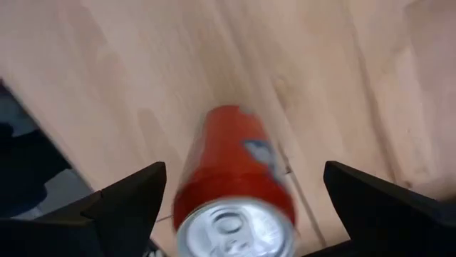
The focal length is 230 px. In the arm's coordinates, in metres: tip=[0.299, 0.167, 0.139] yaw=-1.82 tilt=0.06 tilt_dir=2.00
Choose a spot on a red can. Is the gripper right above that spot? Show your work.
Red can: pixel (234, 190)
Going straight down, the gripper lands at: (248, 169)
Error right in the picture ≈ -0.007 m
Error up in the picture ≈ 0.002 m
Picture right, in the arm's axes = (cos(yaw), sin(yaw)) = (cos(-1.82), sin(-1.82)) = (-0.247, -0.969)
Picture up, in the arm's axes = (-sin(yaw), cos(yaw)) = (0.969, -0.247)
Move = error right * picture right + error up * picture up = -0.007 * (-0.247, -0.969) + 0.002 * (0.969, -0.247) = (0.004, 0.006) m
Goal = tip + move = (0.299, 0.167) + (0.004, 0.006) = (0.303, 0.173) m
Length of the move = sqrt(0.004^2 + 0.006^2) = 0.007 m
Lined up (within 0.02 m)? 0.007 < 0.02, so yes
